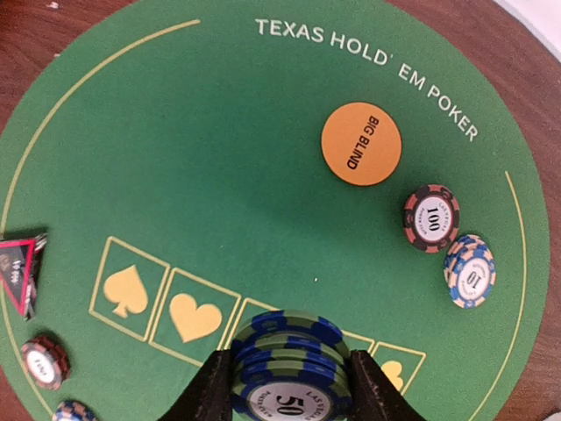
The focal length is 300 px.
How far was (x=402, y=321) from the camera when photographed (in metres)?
0.175

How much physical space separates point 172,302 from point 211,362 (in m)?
0.093

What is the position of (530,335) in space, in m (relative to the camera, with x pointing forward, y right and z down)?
(0.189, 0.224, 0.116)

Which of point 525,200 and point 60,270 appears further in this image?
point 525,200

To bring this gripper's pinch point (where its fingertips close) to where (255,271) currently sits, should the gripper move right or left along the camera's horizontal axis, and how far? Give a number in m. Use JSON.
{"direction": "left", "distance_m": 0.018}

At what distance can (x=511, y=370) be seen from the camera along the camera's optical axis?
189mm

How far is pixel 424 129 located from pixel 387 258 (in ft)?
0.279

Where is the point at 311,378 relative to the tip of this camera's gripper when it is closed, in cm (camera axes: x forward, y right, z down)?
(-1.9, 0.6, -0.7)

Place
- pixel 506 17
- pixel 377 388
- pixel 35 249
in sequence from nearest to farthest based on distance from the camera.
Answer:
1. pixel 377 388
2. pixel 35 249
3. pixel 506 17

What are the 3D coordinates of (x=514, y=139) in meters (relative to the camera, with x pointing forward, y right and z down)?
(0.179, 0.178, -0.053)

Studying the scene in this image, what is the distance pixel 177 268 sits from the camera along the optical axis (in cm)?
16.2

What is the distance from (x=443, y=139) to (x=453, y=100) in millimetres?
31

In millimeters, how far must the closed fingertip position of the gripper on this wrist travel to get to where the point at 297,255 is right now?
81

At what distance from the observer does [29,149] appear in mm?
150

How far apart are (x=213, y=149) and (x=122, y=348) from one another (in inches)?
5.58

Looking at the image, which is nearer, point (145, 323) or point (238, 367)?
point (238, 367)

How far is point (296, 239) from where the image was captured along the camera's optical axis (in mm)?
167

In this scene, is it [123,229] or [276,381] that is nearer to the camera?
[276,381]

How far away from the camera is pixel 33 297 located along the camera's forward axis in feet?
0.494

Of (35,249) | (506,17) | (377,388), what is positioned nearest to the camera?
(377,388)

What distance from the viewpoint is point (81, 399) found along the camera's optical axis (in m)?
0.159

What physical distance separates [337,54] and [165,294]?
17.9 centimetres

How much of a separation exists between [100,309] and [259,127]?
152mm

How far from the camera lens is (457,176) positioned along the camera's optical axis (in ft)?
0.573

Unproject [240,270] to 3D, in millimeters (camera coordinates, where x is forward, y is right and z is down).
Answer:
(165, -25, 35)

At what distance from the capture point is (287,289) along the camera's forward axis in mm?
168

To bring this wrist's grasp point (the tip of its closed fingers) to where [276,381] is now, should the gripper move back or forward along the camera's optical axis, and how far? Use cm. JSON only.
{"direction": "back", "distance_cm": 1.9}
